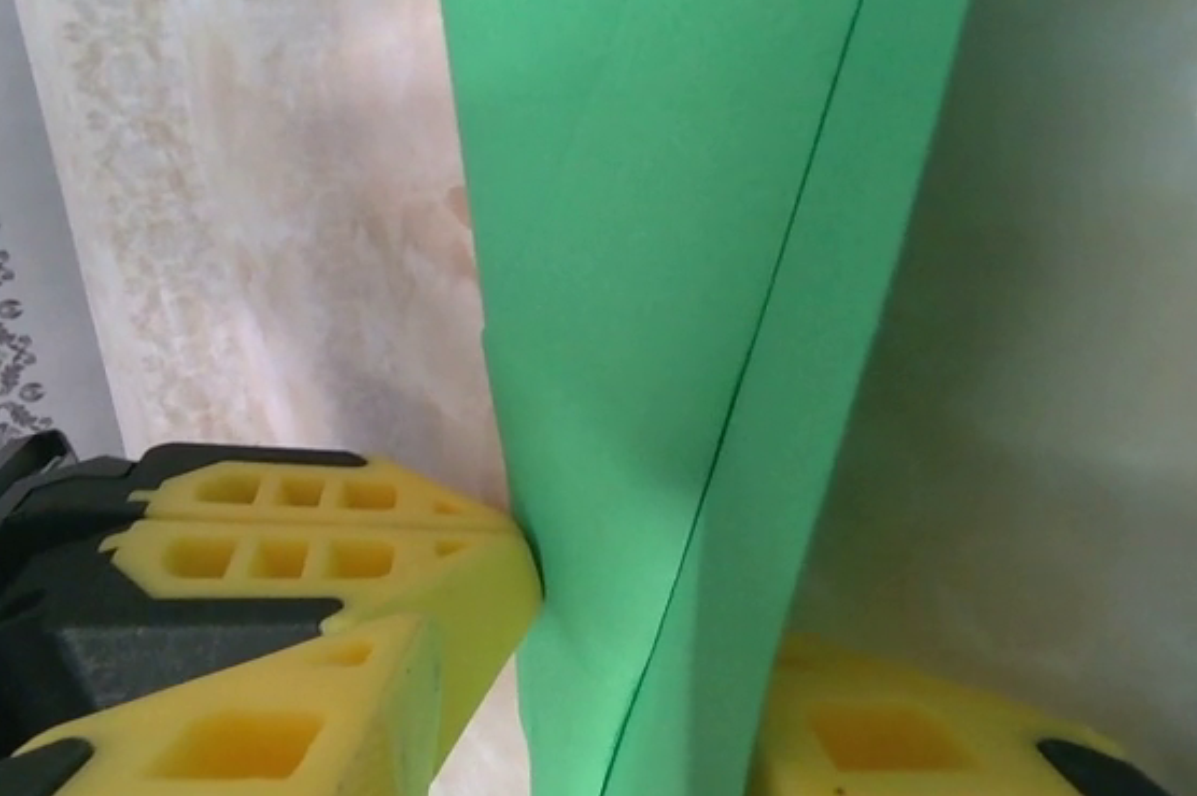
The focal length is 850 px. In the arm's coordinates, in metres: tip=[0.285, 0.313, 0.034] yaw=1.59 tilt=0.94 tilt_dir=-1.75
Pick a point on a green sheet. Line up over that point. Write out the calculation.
Green sheet: pixel (698, 76)
Going straight down, the gripper lands at: (671, 600)
Gap right in the picture ≈ -0.001 m
Gap up in the picture ≈ 0.061 m
Picture right, in the arm's axes = (cos(yaw), sin(yaw)) = (cos(1.59), sin(1.59)) = (-0.019, 1.000)
Picture up, in the arm's axes = (-sin(yaw), cos(yaw)) = (-1.000, -0.019)
Move = gap right × picture right + gap up × picture up = -0.001 × (-0.019, 1.000) + 0.061 × (-1.000, -0.019) = (-0.061, -0.002) m
New position = tip + move = (0.285, 0.313) + (-0.061, -0.002) = (0.224, 0.311) m
Distance to move = √((-0.061)² + (-0.002)²) = 0.061 m
Lined up before moving (within 0.02 m)? 0.061 ≥ 0.02, so no
